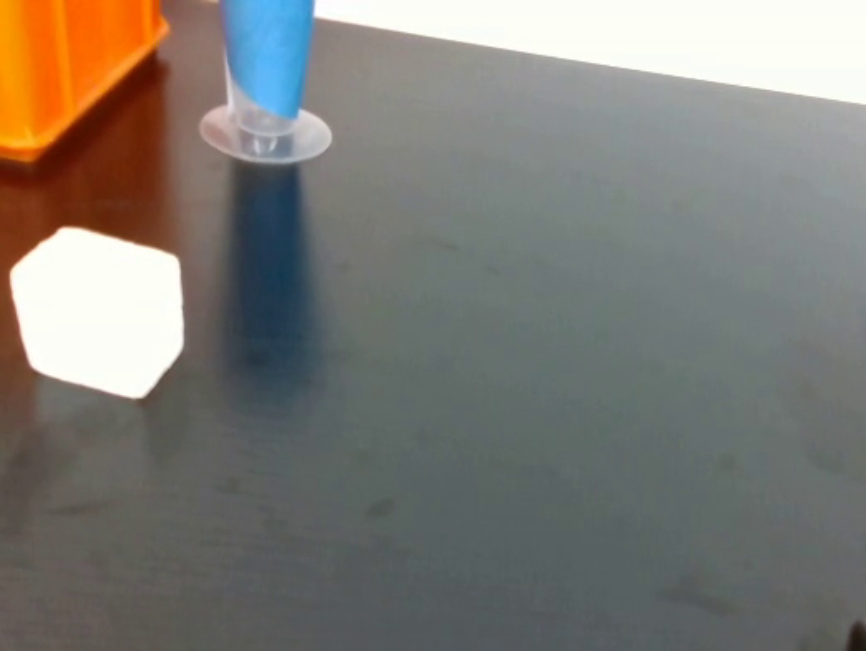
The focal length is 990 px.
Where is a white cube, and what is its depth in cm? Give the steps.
Pixel: (97, 298)
Opposite edges: (77, 382), (115, 239)
Apparent size = sqrt((115 - 77)**2 + (382 - 239)**2) = 148 px
Real size ~ 4.2 cm
Distance = focal length * real size / apparent size = 990 * 4.2 / 148 = 28.1 cm
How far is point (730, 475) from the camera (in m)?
0.300
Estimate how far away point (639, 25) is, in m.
0.555
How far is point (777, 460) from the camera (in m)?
0.309
